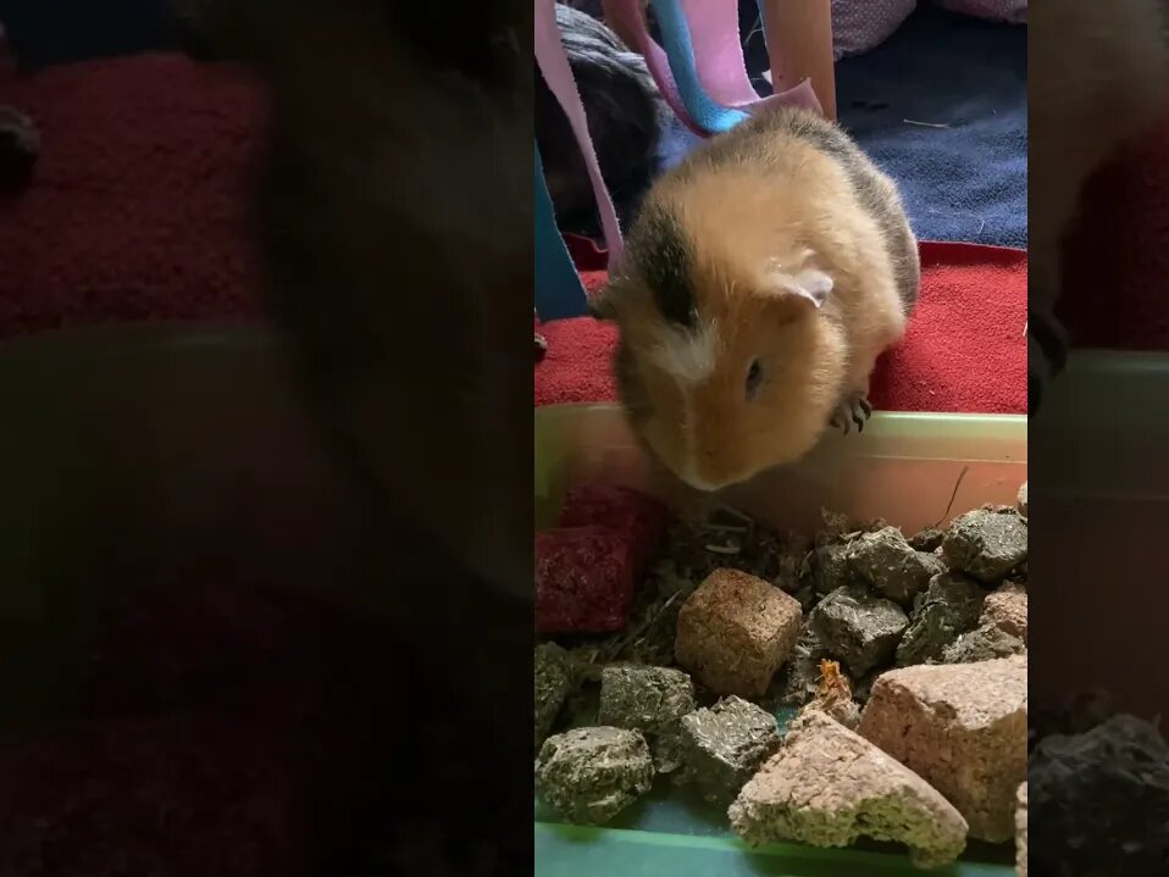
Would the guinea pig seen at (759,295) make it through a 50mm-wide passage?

no

